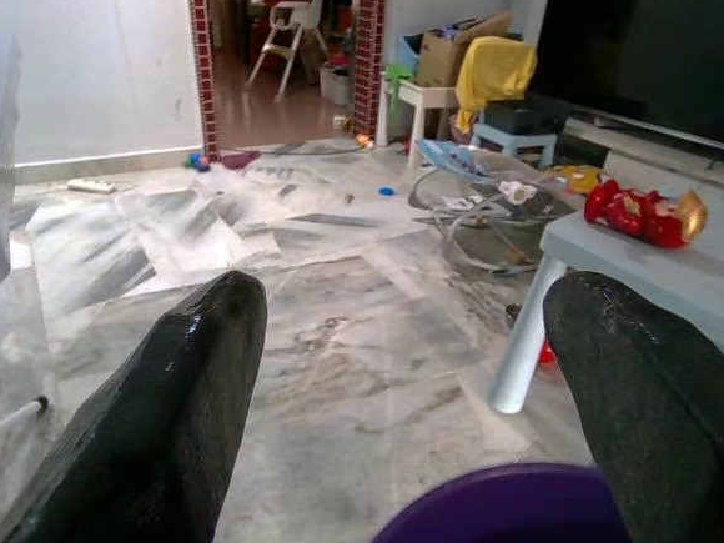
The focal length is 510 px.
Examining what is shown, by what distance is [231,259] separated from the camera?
1.598 meters

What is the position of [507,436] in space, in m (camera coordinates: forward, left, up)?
(1.068, -0.306, -0.345)

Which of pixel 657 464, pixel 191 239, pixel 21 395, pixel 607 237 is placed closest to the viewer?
pixel 657 464

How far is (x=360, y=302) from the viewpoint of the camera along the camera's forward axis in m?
1.438

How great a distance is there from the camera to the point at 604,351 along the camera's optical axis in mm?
80

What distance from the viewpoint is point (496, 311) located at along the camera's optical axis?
143.6cm

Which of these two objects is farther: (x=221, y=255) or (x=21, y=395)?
(x=221, y=255)

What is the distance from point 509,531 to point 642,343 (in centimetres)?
29.4

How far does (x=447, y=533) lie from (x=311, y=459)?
0.741 metres

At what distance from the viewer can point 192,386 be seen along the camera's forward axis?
0.066 metres

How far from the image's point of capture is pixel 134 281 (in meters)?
1.466

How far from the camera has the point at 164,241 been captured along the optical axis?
5.457ft

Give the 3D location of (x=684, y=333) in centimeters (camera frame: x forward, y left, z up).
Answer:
(7.2, -4.6, -0.9)

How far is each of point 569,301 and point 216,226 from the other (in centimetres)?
176.5

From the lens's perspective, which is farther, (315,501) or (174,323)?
(315,501)

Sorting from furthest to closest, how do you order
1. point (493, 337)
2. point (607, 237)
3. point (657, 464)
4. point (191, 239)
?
point (191, 239), point (493, 337), point (607, 237), point (657, 464)

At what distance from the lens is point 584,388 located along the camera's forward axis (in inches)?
3.42

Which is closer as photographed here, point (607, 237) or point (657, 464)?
point (657, 464)

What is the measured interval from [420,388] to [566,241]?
0.486 metres

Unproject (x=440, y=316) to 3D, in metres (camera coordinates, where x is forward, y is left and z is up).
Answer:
(1.407, -0.217, -0.124)

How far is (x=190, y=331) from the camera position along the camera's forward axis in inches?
2.86

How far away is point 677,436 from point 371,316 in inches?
52.43

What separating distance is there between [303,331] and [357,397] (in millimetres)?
261
